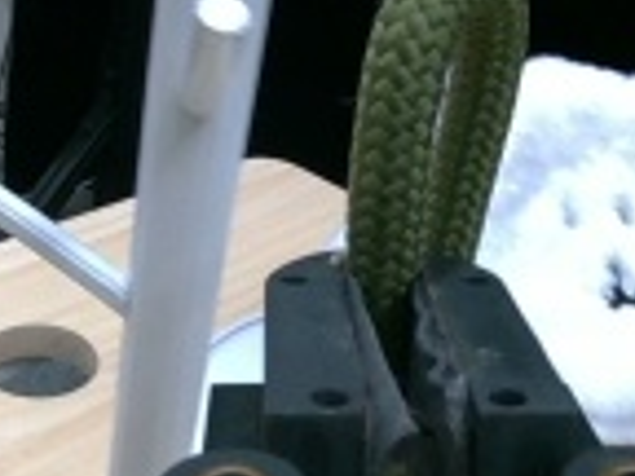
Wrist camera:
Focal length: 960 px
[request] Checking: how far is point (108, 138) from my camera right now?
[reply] 147.9 cm
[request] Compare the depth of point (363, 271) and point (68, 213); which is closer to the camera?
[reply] point (363, 271)
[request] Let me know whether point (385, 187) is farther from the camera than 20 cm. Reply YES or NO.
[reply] NO
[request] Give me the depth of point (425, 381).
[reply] 9.7 cm
